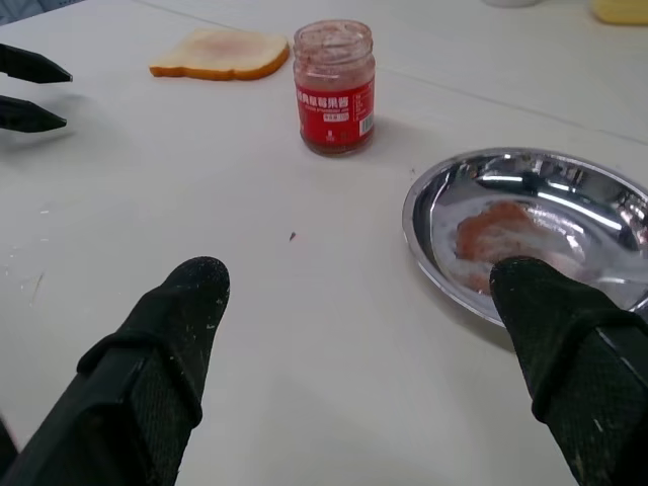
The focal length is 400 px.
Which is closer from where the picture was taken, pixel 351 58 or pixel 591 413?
pixel 591 413

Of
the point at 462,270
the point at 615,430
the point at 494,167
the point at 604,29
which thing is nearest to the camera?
the point at 615,430

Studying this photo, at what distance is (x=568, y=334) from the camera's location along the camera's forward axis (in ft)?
0.227

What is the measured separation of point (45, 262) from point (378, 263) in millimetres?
216

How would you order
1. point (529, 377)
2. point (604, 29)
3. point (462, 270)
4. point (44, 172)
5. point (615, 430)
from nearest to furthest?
point (615, 430) < point (529, 377) < point (462, 270) < point (44, 172) < point (604, 29)

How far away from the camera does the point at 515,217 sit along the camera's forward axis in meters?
0.248

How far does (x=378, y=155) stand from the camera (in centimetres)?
31.1

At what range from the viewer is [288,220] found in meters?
0.265

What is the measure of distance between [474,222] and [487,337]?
3.08 inches

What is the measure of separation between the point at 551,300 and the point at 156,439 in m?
0.076

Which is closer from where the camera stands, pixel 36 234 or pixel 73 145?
pixel 36 234

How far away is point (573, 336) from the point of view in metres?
0.068

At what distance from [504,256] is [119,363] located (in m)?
0.214

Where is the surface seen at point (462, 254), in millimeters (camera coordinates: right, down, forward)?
(82, 7, 228)

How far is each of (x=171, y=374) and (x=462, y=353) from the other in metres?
0.161

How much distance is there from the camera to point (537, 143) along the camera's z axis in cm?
31.0

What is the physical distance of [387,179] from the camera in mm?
289

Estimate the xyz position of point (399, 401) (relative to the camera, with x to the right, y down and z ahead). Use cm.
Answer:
(3.7, 7.2, 18.0)

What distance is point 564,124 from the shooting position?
32.9 cm

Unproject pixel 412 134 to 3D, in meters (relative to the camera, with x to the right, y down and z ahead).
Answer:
(0.077, -0.089, 0.328)

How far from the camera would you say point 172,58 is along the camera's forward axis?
45.3cm

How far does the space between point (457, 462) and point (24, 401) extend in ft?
0.675
